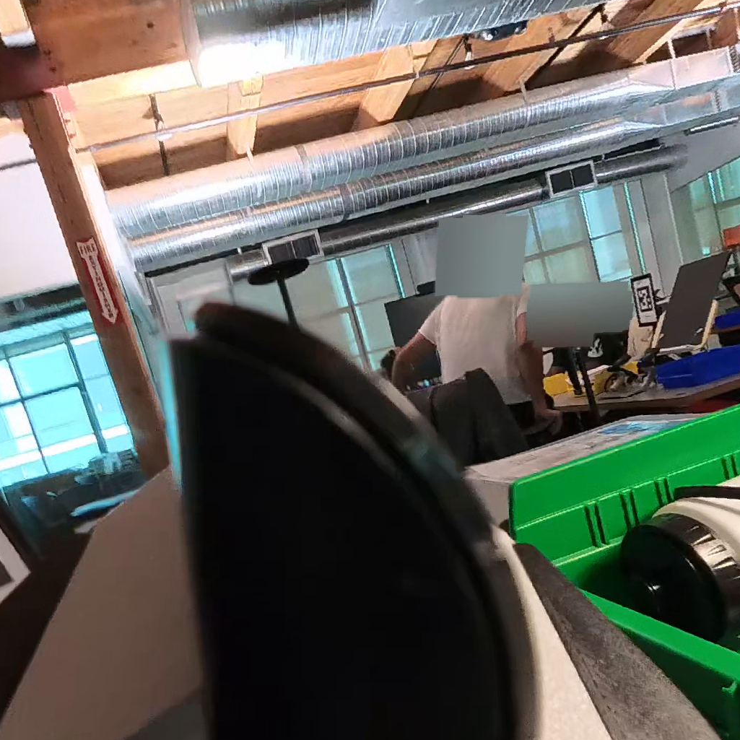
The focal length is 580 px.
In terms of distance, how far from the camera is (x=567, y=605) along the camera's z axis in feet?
0.273

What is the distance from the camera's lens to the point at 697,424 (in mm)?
366

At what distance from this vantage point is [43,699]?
0.059 meters

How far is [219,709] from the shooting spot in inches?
1.97

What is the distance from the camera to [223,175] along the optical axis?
4.770 metres

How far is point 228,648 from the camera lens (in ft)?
0.165

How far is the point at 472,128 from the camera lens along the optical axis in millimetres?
5376

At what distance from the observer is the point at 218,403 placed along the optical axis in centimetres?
4.9
